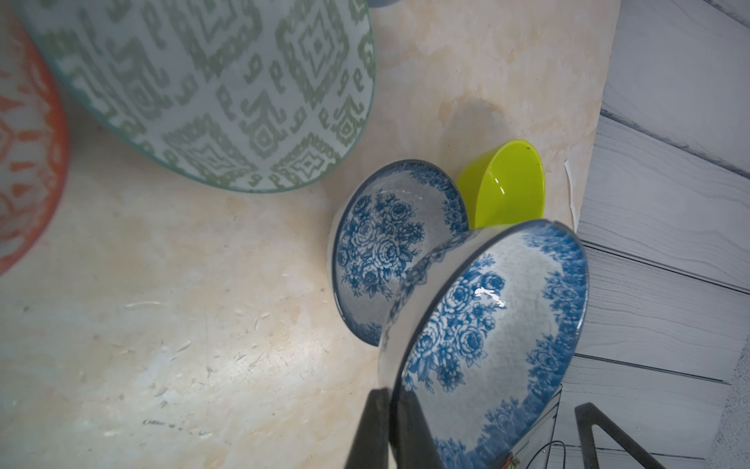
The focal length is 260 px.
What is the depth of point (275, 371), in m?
0.19
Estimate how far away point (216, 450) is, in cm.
17.7
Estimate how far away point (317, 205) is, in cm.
18.7
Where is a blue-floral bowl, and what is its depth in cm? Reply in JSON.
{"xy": [404, 210], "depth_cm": 17.3}
